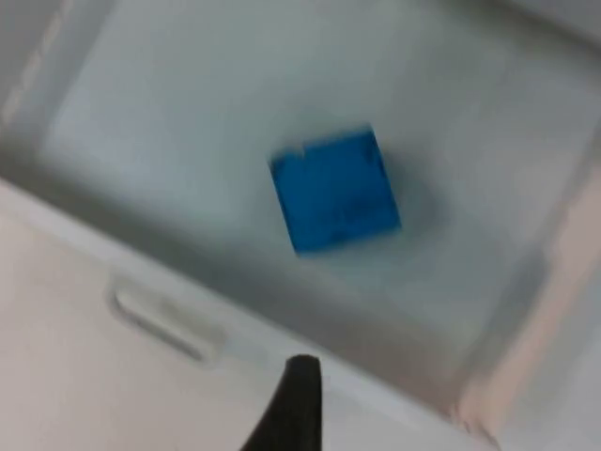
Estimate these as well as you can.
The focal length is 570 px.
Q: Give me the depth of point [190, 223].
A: Relative to the camera, point [190, 223] sits at a depth of 0.32 m.
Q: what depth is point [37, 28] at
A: The camera sees point [37, 28] at a depth of 0.34 m.
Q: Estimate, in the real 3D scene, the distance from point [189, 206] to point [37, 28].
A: From point [189, 206] to point [37, 28] it is 0.14 m.
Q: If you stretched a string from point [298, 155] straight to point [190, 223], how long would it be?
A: Between point [298, 155] and point [190, 223], the distance is 0.09 m.
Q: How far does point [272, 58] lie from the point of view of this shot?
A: Measured from the camera, point [272, 58] is 0.34 m away.
